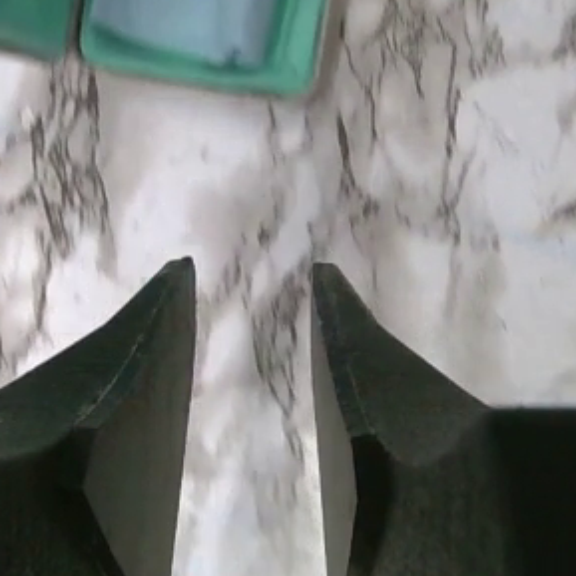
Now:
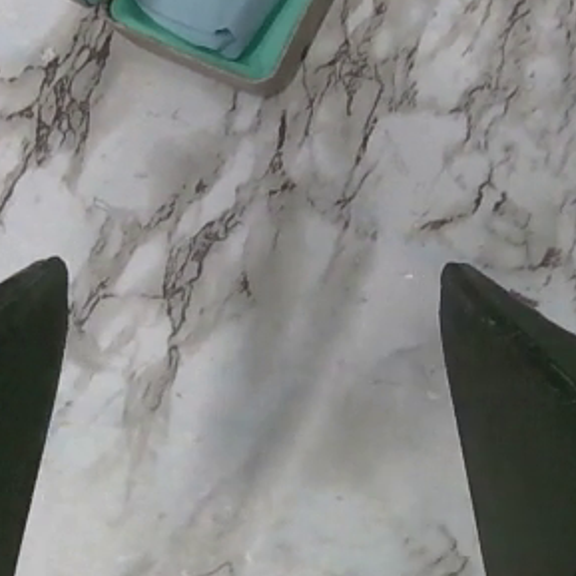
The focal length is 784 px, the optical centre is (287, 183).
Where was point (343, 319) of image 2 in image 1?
[485, 354]
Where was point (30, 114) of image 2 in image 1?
[33, 198]
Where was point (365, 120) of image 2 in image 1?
[445, 97]
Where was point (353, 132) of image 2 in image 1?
[434, 117]
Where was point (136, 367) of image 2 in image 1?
[255, 463]
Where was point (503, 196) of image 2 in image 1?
out of view
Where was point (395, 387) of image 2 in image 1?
hidden
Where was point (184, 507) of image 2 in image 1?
out of view
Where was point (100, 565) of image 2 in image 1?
out of view
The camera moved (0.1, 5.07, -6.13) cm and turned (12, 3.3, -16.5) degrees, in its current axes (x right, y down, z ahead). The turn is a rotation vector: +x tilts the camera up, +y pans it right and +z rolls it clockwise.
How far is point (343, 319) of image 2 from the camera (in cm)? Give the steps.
Match in image 1: (485, 354)
Lens distortion: small
Corrected for the turn = (485, 354) rotated by (-12, -3.3, 16.5) degrees = (367, 580)
Parallax in y = 580 − 319 = 261 px
Pixels from centre = 580 − 183 = 397 px
Depth = (focal length × move down − pixels from centre × move ahead) / parallax = (784 × 5.07 − 397 × (-6.13)) / 261 = (3974.88 − (-2433.61)) / 261 = 6408.49 / 261 = 24.6 cm
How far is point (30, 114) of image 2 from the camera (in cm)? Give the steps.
Match in image 1: (33, 198)
Lens distortion: small
Corrected for the turn = (33, 198) rotated by (-12, -3.3, 16.5) degrees = (-40, 282)
Parallax in y = 282 − 114 = 168 px
Pixels from centre = 282 − 183 = 99 px
Depth = (focal length × move down − pixels from centre × move ahead) / parallax = (784 × 5.07 − 99 × (-6.13)) / 168 = (3974.88 − (-606.87)) / 168 = 4581.75 / 168 = 27.3 cm
